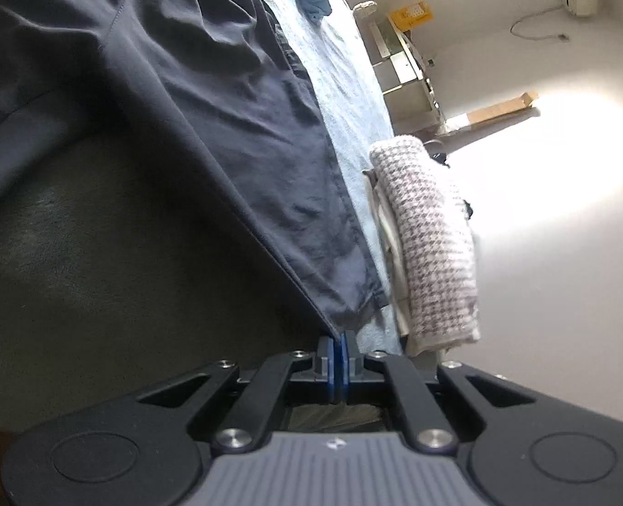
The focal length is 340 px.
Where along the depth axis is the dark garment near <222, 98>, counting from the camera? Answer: 237 mm
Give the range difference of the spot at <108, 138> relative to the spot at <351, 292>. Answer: -163 mm
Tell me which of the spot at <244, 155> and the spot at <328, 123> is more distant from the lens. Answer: the spot at <328, 123>
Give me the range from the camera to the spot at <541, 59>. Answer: 1637 mm
